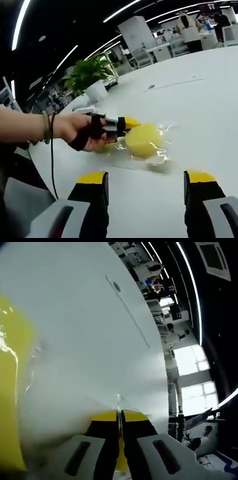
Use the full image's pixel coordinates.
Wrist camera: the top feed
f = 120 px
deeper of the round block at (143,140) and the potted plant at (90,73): potted plant
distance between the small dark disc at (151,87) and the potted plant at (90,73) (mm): 436
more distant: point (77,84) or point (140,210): point (77,84)
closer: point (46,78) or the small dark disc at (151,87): small dark disc at (151,87)
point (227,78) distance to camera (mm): 292
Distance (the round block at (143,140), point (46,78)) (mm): 6734
